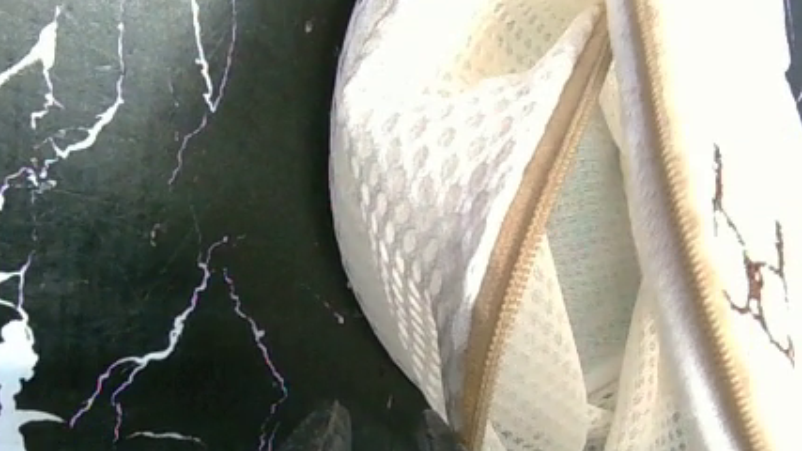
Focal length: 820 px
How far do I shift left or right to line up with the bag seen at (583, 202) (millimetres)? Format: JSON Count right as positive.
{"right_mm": 41}
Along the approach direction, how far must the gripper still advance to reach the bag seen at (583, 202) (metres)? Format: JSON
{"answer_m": 0.040}
